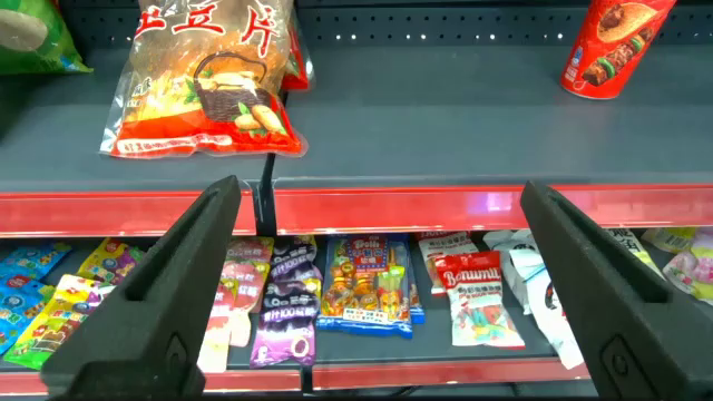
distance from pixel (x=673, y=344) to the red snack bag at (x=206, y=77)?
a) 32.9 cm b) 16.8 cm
a
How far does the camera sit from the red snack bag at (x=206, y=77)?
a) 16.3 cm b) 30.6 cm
b
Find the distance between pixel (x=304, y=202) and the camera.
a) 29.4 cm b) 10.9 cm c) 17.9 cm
a
